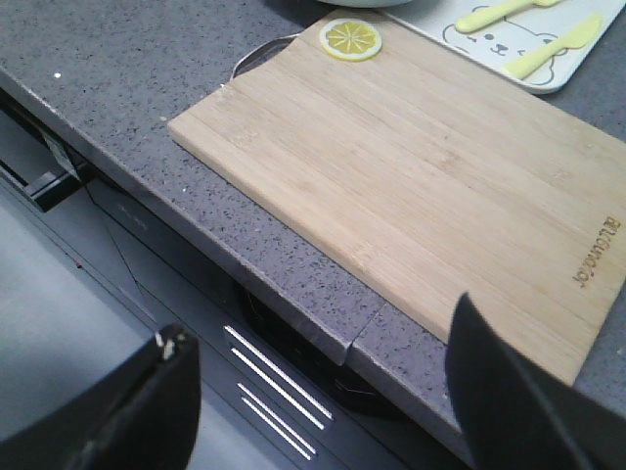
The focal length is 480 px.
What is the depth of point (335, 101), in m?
0.401
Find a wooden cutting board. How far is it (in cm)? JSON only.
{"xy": [437, 180], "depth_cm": 36.1}
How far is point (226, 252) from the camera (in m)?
0.338
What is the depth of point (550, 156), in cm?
38.2
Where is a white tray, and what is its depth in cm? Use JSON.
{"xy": [524, 29], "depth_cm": 49.6}
